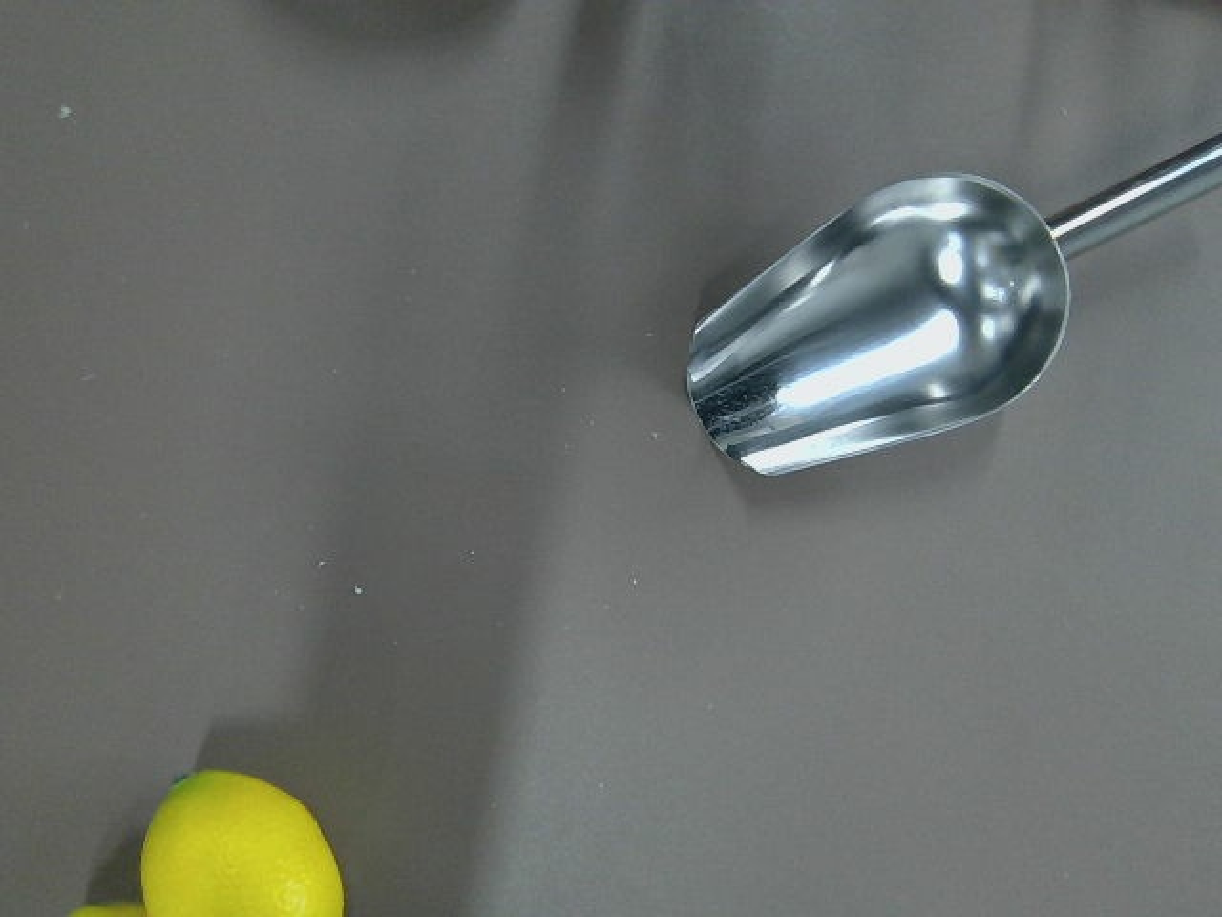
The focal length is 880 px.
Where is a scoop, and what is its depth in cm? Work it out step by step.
Location: (919, 310)
Opposite edges: (926, 178), (1002, 406)
Apparent size = √((1002 − 926)² + (406 − 178)²) = 240 px
Physical size ≈ 9.3 cm
Depth = focal length × physical size / apparent size = 880 × 9.3 / 240 = 34.1 cm
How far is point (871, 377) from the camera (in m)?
0.353
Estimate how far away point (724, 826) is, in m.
0.372
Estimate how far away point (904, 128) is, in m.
0.378
